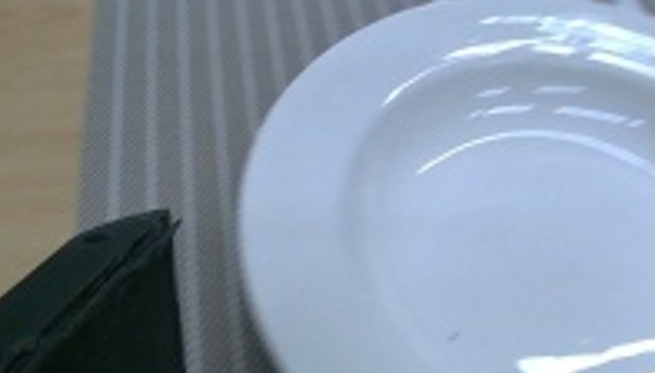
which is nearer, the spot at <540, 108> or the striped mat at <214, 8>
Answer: the spot at <540, 108>
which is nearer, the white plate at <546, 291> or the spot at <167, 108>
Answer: the white plate at <546, 291>
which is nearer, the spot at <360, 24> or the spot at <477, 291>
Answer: the spot at <477, 291>
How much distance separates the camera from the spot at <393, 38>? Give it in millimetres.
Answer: roughly 266 mm
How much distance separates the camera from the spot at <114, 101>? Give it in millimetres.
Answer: roughly 296 mm
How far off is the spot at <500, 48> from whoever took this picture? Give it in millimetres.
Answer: roughly 270 mm
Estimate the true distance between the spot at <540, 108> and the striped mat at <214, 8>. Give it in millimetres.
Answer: roughly 154 mm
